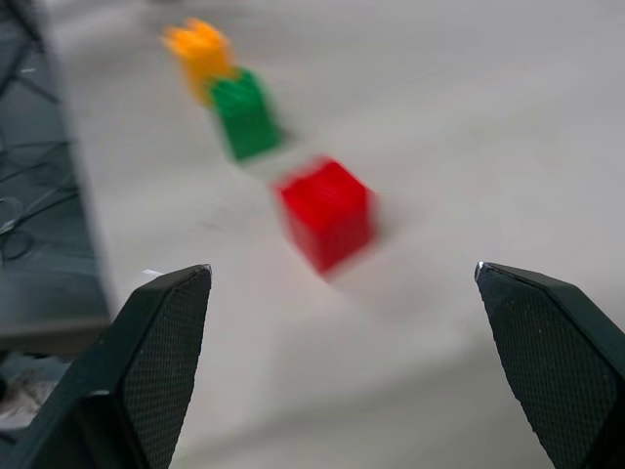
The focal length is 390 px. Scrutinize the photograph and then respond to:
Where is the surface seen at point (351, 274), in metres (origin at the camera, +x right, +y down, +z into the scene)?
(0.019, 0.017, 0.172)

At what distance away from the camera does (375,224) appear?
0.609 ft

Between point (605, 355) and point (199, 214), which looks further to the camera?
point (199, 214)

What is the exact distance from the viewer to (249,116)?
0.212 m

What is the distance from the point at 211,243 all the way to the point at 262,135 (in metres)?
0.072

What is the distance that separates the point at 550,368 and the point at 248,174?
177 mm

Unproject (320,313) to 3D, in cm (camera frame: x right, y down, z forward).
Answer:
(0.5, 3.3, 16.3)

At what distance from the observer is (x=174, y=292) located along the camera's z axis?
0.076 meters

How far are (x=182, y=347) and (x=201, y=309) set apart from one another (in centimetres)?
1.6

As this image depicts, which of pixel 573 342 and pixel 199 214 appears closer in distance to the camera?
pixel 573 342

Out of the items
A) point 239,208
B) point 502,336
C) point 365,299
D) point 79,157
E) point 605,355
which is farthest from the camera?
point 79,157

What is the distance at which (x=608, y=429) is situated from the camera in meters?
0.060

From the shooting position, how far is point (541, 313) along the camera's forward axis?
0.245 ft

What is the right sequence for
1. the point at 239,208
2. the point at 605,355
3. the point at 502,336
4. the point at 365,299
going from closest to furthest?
1. the point at 605,355
2. the point at 502,336
3. the point at 365,299
4. the point at 239,208

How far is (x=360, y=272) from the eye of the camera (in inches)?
6.79

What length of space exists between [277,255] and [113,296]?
8.2 centimetres

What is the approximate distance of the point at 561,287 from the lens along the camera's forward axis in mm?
76

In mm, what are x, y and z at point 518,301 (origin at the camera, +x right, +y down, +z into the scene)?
(45, 14, 83)

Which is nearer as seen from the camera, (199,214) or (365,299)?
(365,299)

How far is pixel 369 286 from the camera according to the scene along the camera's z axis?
167 millimetres

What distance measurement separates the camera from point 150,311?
6.9 centimetres

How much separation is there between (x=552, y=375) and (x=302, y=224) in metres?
0.102
